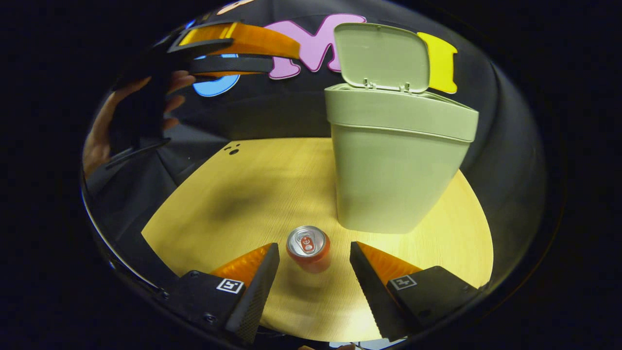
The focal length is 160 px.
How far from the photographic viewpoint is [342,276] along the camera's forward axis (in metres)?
0.22

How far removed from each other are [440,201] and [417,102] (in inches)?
13.08

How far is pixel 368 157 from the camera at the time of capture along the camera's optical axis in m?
0.17

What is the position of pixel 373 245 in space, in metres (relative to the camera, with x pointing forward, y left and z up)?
(0.260, -0.121, -0.144)

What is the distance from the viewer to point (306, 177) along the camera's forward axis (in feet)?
1.50

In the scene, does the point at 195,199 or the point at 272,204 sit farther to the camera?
the point at 195,199

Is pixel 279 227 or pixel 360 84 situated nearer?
pixel 360 84

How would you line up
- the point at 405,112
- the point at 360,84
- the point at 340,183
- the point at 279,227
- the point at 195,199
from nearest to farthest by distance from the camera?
the point at 405,112 → the point at 340,183 → the point at 360,84 → the point at 279,227 → the point at 195,199

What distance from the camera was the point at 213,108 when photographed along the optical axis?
1.814 feet

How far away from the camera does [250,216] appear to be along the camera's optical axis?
1.191ft

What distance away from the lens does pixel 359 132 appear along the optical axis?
0.15 metres

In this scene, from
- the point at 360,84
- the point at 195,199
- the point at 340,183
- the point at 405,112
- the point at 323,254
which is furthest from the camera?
the point at 195,199

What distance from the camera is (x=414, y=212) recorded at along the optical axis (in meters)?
0.21

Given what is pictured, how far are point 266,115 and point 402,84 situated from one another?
20.97 inches

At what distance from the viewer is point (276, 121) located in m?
0.61

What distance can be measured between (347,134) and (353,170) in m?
0.06

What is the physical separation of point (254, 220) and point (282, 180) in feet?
0.55

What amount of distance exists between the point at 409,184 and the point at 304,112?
0.50 meters

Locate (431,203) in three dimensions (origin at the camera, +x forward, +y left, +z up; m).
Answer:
(0.185, -0.183, -0.041)

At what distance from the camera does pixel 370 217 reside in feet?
0.83

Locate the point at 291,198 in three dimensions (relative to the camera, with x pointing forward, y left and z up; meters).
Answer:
(0.398, 0.050, -0.053)

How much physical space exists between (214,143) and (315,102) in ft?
2.11

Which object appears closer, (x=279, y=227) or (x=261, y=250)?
(x=261, y=250)
